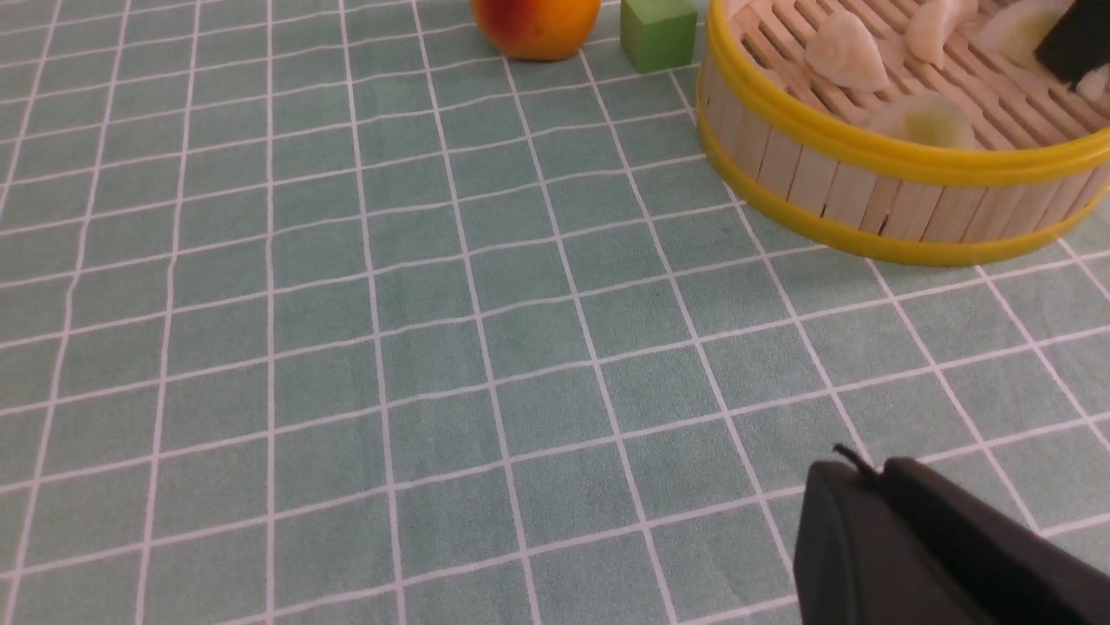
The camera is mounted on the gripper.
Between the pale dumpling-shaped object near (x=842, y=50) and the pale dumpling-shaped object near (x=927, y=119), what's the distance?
Straight line: 2.6 inches.
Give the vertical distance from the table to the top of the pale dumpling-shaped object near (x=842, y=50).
It reaches 1.9 inches.
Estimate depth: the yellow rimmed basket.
Maybe 14.3 inches.
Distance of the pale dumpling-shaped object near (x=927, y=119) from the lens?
The pale dumpling-shaped object near (x=927, y=119) sits about 14.7 inches away.
